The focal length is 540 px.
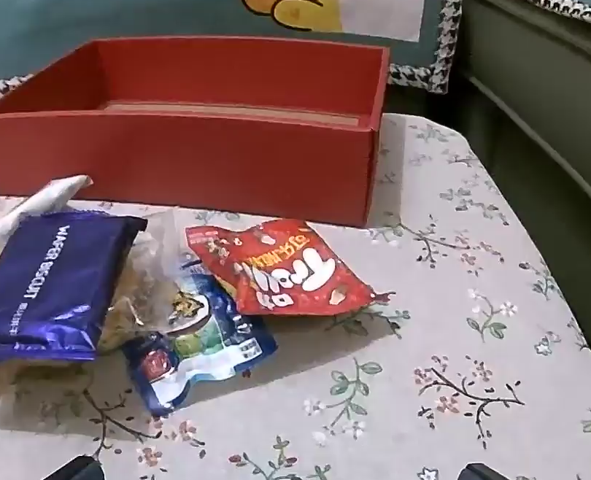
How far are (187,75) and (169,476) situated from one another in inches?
15.20

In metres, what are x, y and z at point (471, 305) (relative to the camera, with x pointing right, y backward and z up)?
(0.099, -0.293, -0.034)

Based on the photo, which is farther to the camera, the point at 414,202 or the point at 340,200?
the point at 414,202

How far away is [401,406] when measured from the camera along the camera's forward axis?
239 millimetres

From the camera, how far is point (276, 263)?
0.285 m

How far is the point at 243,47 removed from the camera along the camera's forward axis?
470mm

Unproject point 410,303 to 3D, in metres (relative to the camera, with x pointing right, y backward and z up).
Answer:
(0.063, -0.294, -0.033)

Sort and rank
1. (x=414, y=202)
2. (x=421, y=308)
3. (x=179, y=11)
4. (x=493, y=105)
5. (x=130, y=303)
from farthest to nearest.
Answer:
1. (x=493, y=105)
2. (x=179, y=11)
3. (x=414, y=202)
4. (x=421, y=308)
5. (x=130, y=303)

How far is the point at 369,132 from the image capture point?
30.5cm

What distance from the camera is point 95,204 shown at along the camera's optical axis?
371mm

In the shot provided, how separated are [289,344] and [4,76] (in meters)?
0.478

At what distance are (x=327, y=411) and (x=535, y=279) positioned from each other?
165mm

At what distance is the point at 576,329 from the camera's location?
28.4cm

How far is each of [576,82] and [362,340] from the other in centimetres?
32.1

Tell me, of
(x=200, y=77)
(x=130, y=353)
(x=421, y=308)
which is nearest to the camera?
(x=130, y=353)

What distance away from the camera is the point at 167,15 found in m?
0.541

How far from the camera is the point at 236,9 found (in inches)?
21.56

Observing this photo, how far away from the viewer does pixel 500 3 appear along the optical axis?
1.726ft

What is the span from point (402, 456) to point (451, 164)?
27.1 cm

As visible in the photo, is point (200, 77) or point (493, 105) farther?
point (493, 105)

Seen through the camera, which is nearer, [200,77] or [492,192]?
[492,192]

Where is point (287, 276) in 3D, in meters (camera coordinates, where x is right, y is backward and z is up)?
(-0.004, -0.278, -0.018)

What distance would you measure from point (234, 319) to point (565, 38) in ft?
1.256
